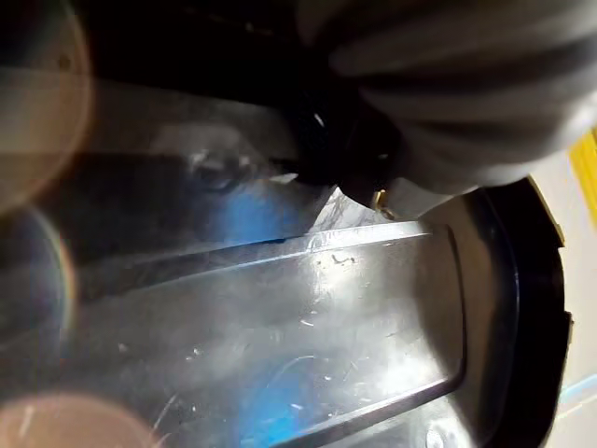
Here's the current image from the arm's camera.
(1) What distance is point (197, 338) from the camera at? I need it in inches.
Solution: That's 3.5 in.
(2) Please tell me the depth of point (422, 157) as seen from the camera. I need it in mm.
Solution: Estimated at 66 mm.
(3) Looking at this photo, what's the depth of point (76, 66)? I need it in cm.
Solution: It's 8.2 cm away.
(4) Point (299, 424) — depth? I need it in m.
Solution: Depth: 0.098 m.
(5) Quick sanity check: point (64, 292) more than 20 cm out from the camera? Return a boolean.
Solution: false
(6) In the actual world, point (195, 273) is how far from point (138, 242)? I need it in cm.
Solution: That's roughly 1.9 cm.
